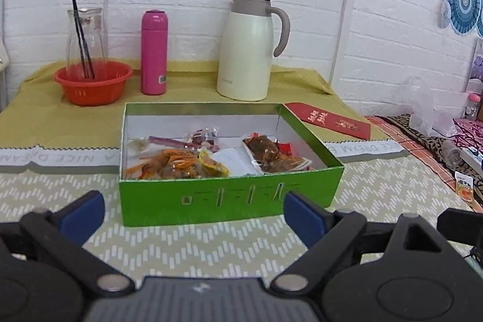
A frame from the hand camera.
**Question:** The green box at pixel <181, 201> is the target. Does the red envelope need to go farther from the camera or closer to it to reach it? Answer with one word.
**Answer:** Closer

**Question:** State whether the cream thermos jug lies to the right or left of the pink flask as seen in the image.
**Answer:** Right

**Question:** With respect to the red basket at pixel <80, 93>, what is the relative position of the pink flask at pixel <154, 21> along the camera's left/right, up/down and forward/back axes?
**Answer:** Right 14.9 centimetres, up 16.6 centimetres and forward 5.6 centimetres

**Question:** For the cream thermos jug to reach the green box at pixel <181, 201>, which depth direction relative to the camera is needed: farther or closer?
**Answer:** Closer

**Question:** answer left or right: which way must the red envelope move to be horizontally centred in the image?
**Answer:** Left

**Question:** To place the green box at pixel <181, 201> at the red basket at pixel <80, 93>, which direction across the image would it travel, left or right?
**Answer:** Left

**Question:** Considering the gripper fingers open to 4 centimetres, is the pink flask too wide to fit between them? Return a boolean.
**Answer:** True

